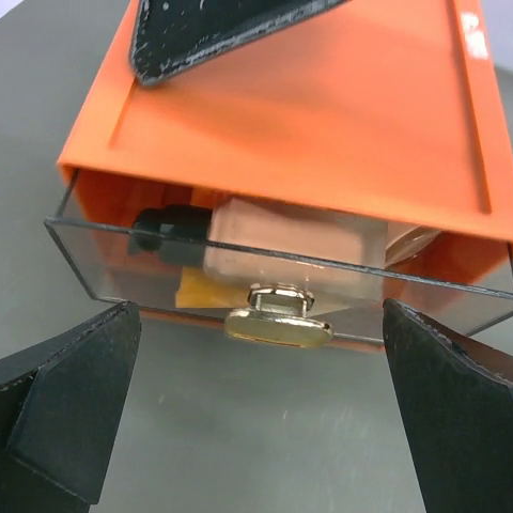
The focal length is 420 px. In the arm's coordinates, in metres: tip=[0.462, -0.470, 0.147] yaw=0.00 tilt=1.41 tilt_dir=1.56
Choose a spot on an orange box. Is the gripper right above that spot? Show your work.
Orange box: pixel (363, 111)
Going straight down, the gripper lands at: (256, 321)
Gap right in the image ~ 0.039 m
Gap up in the image ~ 0.076 m
Image right, in the arm's axes = (cos(yaw), sin(yaw)) = (cos(0.00), sin(0.00)) = (1.000, 0.000)
Image up, in the arm's axes = (-sin(yaw), cos(yaw)) = (0.000, 1.000)
Move = gap right * image right + gap up * image up = 0.039 * (1.000, 0.000) + 0.076 * (0.000, 1.000) = (0.039, 0.076) m
Target = tip + move = (0.462, -0.470) + (0.039, 0.076) = (0.501, -0.394) m
Length of the move = sqrt(0.039**2 + 0.076**2) = 0.085 m
Lined up (within 0.02 m)? 0.085 >= 0.02, so no
